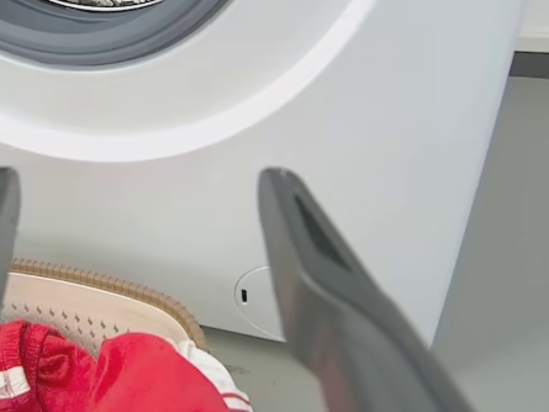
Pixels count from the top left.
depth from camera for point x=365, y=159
about 17.5 in
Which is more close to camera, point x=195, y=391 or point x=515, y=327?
point x=195, y=391
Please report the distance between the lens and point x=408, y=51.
about 15.2 in
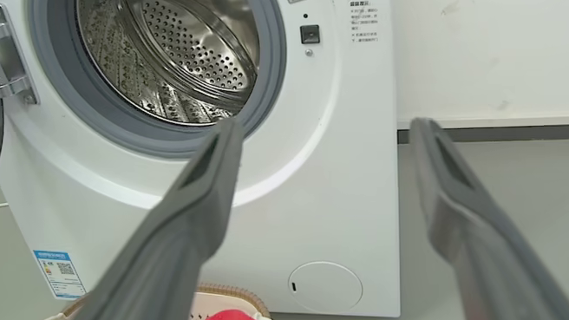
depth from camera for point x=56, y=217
about 27.7 in
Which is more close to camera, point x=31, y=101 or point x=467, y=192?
point x=467, y=192
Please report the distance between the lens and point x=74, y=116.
about 24.4 in
